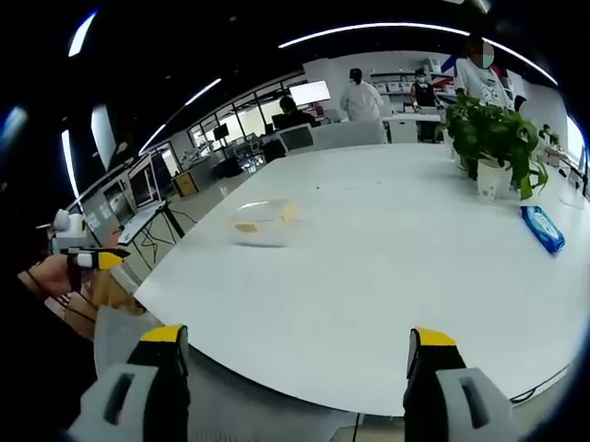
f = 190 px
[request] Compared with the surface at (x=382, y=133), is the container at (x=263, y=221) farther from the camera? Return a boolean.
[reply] False
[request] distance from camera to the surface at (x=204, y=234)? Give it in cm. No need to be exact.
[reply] About 65 centimeters
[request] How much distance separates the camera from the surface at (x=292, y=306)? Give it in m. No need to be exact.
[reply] About 0.31 meters
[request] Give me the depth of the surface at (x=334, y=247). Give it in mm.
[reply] About 400 millimeters
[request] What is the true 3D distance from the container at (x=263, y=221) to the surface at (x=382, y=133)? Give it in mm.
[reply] About 984 millimeters
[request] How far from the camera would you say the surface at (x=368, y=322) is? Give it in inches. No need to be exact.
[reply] About 10 inches
